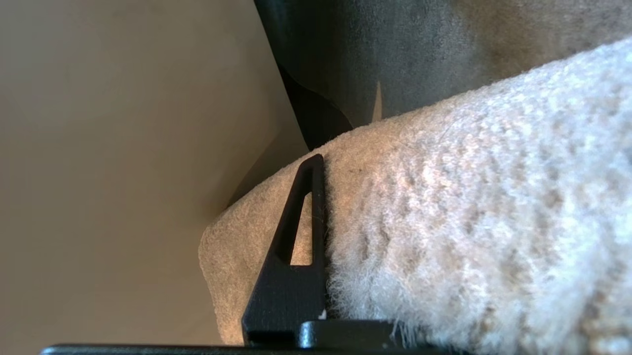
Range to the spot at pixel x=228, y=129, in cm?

24.2

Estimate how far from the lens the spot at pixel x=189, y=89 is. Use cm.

19.9

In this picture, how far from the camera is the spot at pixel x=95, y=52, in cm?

15.2

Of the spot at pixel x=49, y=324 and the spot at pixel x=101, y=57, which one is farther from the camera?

spot at pixel x=49, y=324

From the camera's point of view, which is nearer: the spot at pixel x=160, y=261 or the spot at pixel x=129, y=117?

spot at pixel x=129, y=117

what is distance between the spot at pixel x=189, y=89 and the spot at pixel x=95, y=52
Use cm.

5.4

